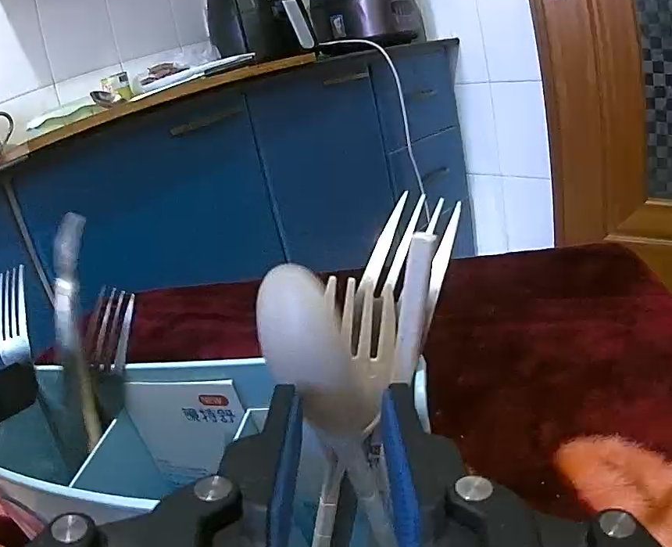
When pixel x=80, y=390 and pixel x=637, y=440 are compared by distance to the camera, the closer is pixel x=80, y=390.
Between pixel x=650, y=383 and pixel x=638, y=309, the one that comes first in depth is pixel x=650, y=383.
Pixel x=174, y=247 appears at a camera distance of 801 mm.
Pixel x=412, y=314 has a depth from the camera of 134 mm.
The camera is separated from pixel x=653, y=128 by 972 mm.
